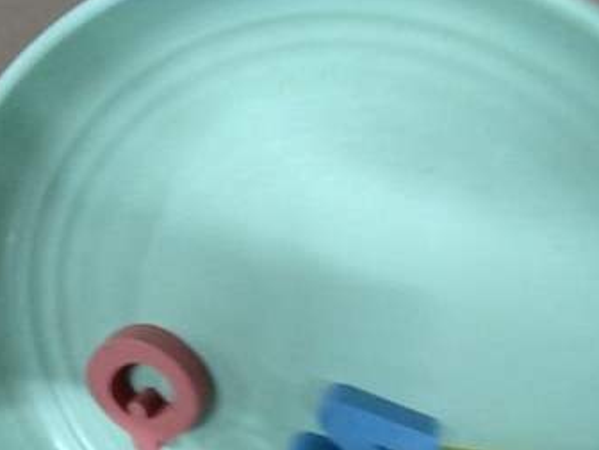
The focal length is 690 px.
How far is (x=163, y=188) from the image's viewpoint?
0.562ft

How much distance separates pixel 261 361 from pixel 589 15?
0.114 m

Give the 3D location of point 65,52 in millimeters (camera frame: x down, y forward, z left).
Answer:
(-34, 144, 47)

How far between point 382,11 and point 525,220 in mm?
55

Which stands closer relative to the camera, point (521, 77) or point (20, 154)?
point (521, 77)

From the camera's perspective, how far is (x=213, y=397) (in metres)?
0.190

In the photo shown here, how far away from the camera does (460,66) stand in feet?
0.471

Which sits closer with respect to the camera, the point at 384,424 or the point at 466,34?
the point at 466,34

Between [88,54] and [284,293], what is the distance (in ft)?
0.231

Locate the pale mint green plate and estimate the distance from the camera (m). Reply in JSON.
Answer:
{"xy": [369, 174], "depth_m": 0.159}

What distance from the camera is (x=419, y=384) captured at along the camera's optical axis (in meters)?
0.174

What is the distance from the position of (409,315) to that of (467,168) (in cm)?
3.9

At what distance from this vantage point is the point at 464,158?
152 mm

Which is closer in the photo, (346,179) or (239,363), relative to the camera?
(346,179)

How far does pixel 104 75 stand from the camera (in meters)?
0.156

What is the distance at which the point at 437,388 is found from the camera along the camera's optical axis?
0.173m

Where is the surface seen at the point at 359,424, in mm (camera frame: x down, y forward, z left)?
(51, 173, -15)

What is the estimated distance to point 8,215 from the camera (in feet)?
0.563
